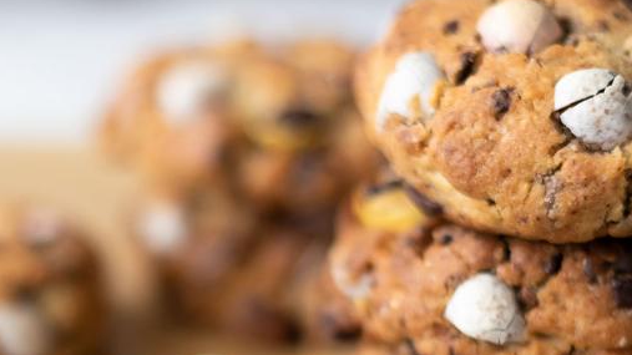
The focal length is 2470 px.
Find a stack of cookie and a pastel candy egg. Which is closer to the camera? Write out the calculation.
Stack of cookie: pixel (242, 176), depth: about 60.2 cm
Pastel candy egg: pixel (597, 106), depth: about 46.0 cm
Compare the depths: 46.0 < 60.2
Closer to the camera: pastel candy egg
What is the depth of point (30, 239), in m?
0.591
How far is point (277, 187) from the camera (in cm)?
59.7
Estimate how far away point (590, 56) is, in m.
0.469
